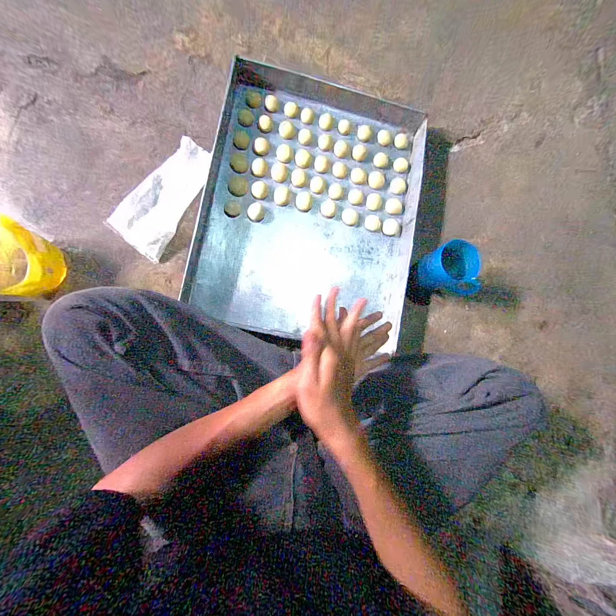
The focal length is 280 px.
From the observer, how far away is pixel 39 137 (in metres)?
0.506

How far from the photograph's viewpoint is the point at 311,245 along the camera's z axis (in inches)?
23.08

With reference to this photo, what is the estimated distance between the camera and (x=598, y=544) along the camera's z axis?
547mm

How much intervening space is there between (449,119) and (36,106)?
846 millimetres

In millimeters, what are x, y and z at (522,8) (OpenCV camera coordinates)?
(516, -719, 661)

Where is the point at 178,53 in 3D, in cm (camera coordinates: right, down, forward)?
(-25.8, -50.7, 54.8)

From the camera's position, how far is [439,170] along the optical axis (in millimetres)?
625

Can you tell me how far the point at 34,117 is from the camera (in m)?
0.502

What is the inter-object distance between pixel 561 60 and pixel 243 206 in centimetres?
86.8

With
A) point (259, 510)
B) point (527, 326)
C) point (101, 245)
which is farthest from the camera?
point (527, 326)

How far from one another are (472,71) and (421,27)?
158 millimetres

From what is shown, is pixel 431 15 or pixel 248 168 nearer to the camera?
pixel 248 168

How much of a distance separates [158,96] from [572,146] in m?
0.962

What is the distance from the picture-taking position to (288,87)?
0.565m

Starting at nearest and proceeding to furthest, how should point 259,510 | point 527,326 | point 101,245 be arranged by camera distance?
1. point 259,510
2. point 101,245
3. point 527,326

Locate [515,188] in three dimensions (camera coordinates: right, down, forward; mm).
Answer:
(489, -283, 648)

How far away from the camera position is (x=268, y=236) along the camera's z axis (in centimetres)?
56.6

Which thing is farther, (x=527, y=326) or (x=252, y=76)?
(x=527, y=326)

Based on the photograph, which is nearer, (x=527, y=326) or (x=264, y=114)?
(x=264, y=114)

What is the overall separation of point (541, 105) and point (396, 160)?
1.372 ft

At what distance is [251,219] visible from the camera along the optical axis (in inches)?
21.77

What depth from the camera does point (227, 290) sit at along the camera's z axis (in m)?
0.539

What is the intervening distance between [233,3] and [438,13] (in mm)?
467
